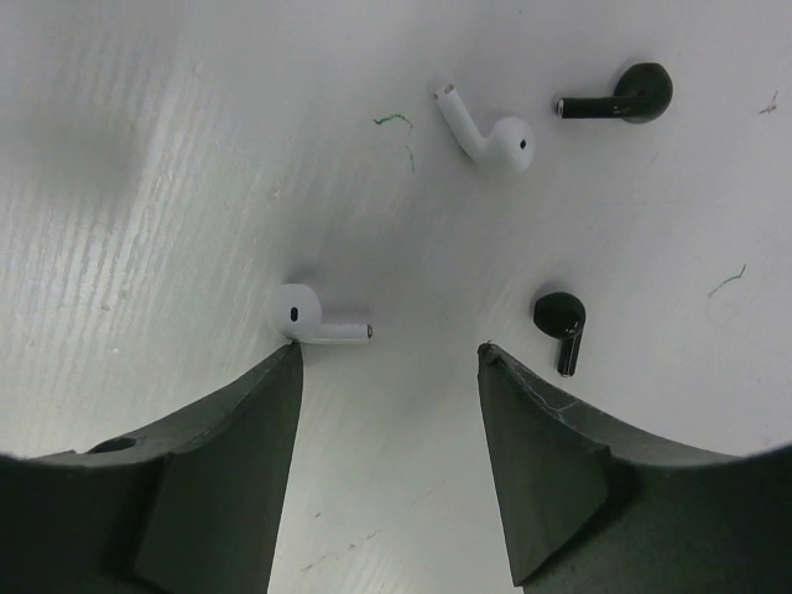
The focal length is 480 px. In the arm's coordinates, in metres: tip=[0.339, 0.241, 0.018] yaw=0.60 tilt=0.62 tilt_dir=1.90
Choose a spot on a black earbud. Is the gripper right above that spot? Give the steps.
Black earbud: at (559, 312)
Going straight down, the gripper lands at: (385, 344)
Error right in the picture ≈ 0.056 m
Error up in the picture ≈ 0.010 m
Picture right, in the arm's axes = (cos(yaw), sin(yaw)) = (cos(0.60), sin(0.60)) = (0.825, 0.565)
Picture up, in the arm's axes = (-sin(yaw), cos(yaw)) = (-0.565, 0.825)
Move = error right * picture right + error up * picture up = 0.056 * (0.825, 0.565) + 0.010 * (-0.565, 0.825) = (0.041, 0.040) m
New position = tip + move = (0.339, 0.241) + (0.041, 0.040) = (0.380, 0.281) m
Length of the move = sqrt(0.041^2 + 0.040^2) = 0.057 m
Lined up (within 0.02 m)? 0.057 >= 0.02, so no
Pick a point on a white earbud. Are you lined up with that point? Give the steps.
White earbud: at (295, 308)
Going straight down, the gripper lands at: (385, 344)
Error right in the picture ≈ -0.027 m
Error up in the picture ≈ 0.015 m
Picture right, in the arm's axes = (cos(yaw), sin(yaw)) = (cos(0.60), sin(0.60)) = (0.825, 0.565)
Picture up, in the arm's axes = (-sin(yaw), cos(yaw)) = (-0.565, 0.825)
Move = error right * picture right + error up * picture up = -0.027 * (0.825, 0.565) + 0.015 * (-0.565, 0.825) = (-0.031, -0.003) m
New position = tip + move = (0.339, 0.241) + (-0.031, -0.003) = (0.308, 0.238) m
Length of the move = sqrt((-0.031)^2 + (-0.003)^2) = 0.031 m
Lined up (within 0.02 m)? 0.031 >= 0.02, so no
